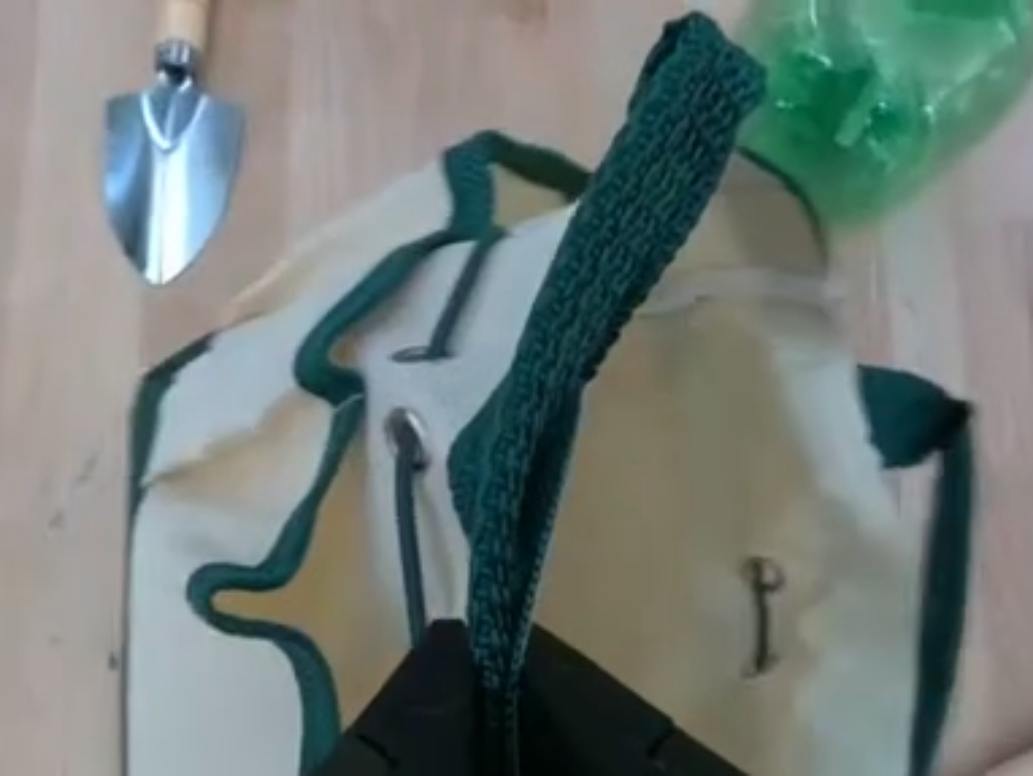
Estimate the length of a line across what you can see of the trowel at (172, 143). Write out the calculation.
Real size ≈ 4.9 cm
Edges: (104, 143), (242, 143)
Size in pixels = 242 - 104 = 138 px
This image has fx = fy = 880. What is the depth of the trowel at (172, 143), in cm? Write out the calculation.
Distance from the camera = focal length · real size / size in pixels = 880 · 4.9 / 138 = 31.2 cm
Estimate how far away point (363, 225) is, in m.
0.303
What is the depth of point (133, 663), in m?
0.278
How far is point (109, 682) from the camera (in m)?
0.278
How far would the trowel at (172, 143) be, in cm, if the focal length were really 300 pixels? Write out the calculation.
Distance from the camera = focal length · real size / size in pixels = 300 · 4.9 / 138 = 10.7 cm
